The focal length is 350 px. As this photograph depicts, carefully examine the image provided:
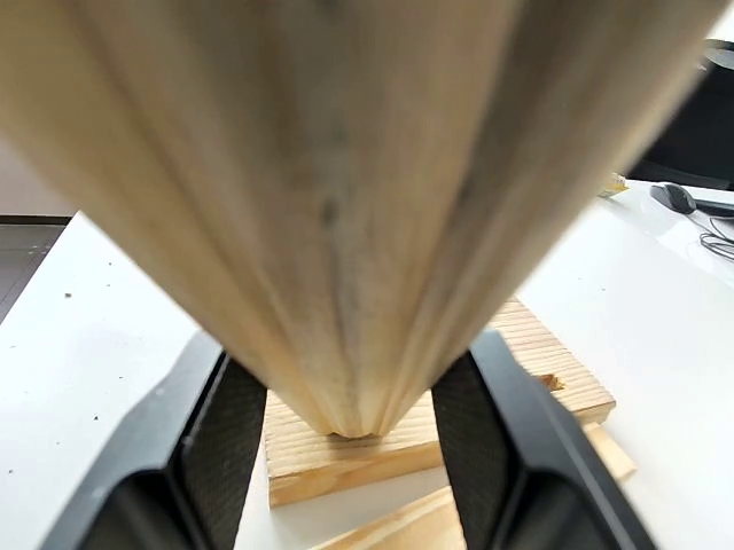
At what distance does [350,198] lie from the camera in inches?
1.73

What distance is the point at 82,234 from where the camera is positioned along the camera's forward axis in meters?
0.313

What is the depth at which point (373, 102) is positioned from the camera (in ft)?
0.119

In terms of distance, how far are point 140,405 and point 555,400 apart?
0.074m

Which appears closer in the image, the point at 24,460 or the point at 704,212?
the point at 24,460

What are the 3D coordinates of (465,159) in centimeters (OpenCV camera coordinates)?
(1.2, -1.6, 4.1)

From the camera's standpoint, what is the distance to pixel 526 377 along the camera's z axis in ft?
0.217

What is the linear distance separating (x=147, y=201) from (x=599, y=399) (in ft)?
0.818

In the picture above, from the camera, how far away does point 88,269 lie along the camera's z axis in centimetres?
27.9

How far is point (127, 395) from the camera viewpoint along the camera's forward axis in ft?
0.669

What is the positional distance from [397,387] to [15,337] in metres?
0.268

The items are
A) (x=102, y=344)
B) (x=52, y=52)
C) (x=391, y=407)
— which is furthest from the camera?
(x=102, y=344)

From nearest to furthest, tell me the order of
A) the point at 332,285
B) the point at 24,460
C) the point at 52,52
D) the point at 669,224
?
the point at 52,52 → the point at 332,285 → the point at 24,460 → the point at 669,224

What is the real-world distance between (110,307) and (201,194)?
0.265 metres

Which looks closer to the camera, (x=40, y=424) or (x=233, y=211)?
(x=233, y=211)

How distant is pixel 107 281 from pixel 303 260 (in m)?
0.293

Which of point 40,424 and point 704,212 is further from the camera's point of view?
point 704,212

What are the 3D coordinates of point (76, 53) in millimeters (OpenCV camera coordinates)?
(-28, -24, 33)

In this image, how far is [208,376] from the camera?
2.62 inches

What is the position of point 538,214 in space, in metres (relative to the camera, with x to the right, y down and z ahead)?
(0.024, -0.011, 0.048)

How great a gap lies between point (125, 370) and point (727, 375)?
470mm

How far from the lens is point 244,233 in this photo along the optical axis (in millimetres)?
47

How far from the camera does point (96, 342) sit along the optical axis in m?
0.228
